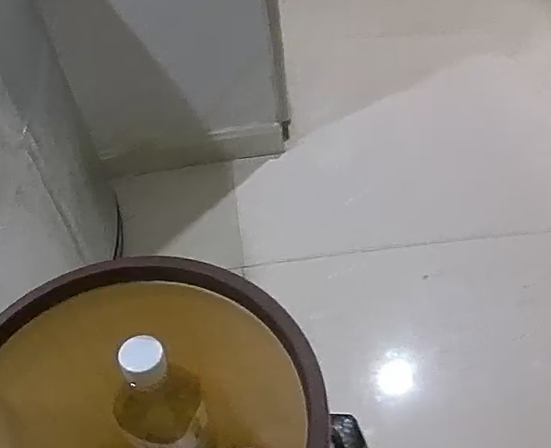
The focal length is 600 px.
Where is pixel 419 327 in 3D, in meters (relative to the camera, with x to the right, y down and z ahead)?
(0.237, 0.163, 0.951)

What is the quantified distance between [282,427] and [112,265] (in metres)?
0.167

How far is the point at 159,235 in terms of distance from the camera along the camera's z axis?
1131 millimetres

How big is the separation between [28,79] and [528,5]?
160.6cm

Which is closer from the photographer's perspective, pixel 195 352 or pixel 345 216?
pixel 195 352

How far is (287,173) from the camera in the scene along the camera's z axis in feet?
4.022

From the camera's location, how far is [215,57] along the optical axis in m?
1.104

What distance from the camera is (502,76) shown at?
4.754 ft

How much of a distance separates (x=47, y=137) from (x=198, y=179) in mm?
427

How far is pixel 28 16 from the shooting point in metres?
0.846

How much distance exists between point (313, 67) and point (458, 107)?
38.0cm

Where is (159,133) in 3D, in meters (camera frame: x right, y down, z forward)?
(-0.232, -0.189, 1.202)

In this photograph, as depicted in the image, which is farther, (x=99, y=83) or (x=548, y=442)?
(x=99, y=83)

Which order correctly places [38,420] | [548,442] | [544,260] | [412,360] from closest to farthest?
[38,420]
[548,442]
[412,360]
[544,260]

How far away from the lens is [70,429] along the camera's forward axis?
447 mm

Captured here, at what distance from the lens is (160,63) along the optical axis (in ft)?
3.584

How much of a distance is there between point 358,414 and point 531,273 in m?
0.427

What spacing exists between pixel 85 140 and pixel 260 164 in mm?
373

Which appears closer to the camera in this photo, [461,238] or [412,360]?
[412,360]

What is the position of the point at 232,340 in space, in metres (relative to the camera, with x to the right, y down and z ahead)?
(-0.030, 0.081, 0.411)

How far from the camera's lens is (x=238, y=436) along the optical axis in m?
0.494

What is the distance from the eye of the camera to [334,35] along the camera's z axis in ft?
5.322

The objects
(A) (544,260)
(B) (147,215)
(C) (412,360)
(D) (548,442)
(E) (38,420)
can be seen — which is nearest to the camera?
(E) (38,420)
